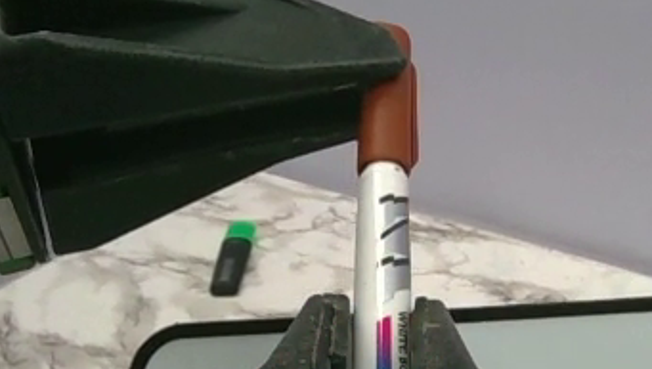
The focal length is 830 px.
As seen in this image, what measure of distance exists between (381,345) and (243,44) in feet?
0.239

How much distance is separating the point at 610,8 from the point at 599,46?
3.2 centimetres

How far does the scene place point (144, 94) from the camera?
0.524 ft

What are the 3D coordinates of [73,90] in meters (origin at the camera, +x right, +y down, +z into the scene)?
(-0.044, -0.017, 0.154)

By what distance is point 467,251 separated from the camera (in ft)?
2.415

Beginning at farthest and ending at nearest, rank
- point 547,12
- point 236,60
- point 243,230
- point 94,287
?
1. point 243,230
2. point 94,287
3. point 547,12
4. point 236,60

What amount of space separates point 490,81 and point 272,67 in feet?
1.884

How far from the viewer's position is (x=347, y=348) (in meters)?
0.123

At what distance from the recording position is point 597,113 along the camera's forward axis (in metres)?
0.666

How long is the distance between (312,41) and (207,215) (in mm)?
664

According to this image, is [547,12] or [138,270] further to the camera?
[138,270]

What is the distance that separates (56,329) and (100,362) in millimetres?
63

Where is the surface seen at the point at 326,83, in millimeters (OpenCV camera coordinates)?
(0, -21, 172)

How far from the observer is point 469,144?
0.754m

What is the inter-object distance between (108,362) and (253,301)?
123mm

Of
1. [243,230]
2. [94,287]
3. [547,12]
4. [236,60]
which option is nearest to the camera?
[236,60]

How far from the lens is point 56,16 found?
16.9 centimetres

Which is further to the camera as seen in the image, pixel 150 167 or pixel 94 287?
pixel 94 287

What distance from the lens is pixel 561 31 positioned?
659 mm

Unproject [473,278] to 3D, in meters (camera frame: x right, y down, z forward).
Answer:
(0.125, 0.079, 0.695)

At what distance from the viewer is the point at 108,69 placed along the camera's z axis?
15.4 cm

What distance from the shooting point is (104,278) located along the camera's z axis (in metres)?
0.732

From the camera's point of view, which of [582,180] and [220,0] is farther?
[582,180]
